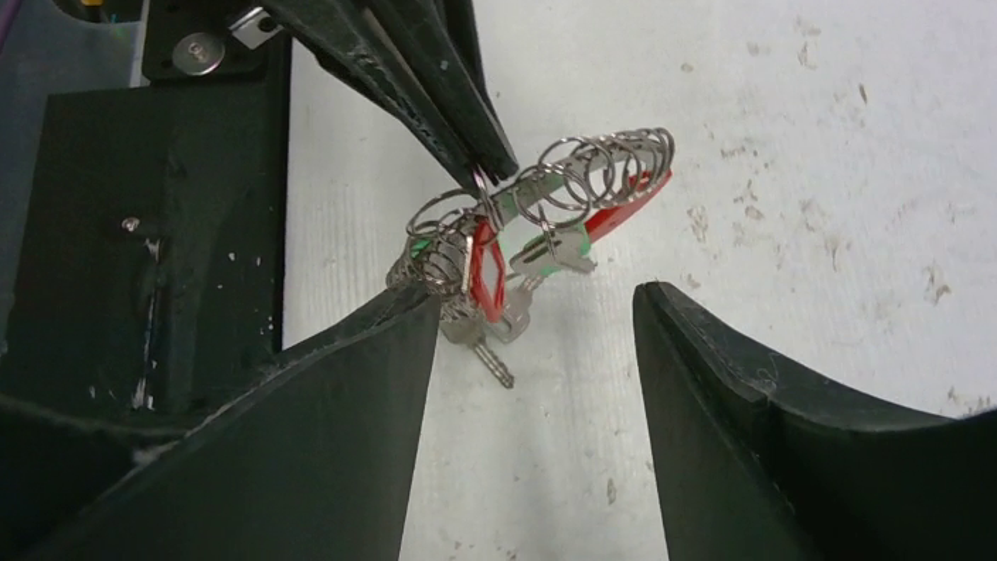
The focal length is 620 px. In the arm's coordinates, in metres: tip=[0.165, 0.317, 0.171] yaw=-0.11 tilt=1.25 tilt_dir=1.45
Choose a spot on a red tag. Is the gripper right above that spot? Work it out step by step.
Red tag: pixel (489, 281)
Where the gripper would land: (530, 383)
Gap right in the image: about -0.012 m
Gap up in the image: about 0.012 m
Image right, in the arm's axes = (cos(yaw), sin(yaw)) = (cos(-0.11), sin(-0.11)) = (0.994, -0.110)
Image up, in the arm's axes = (-sin(yaw), cos(yaw)) = (0.110, 0.994)
Move = gap right * image right + gap up * image up = -0.012 * (0.994, -0.110) + 0.012 * (0.110, 0.994) = (-0.011, 0.013) m
New position = tip + move = (0.165, 0.317) + (-0.011, 0.013) = (0.154, 0.330) m
Length of the move = sqrt((-0.011)^2 + 0.013^2) = 0.017 m
Lined up (within 0.02 m)? 0.017 < 0.02, so yes
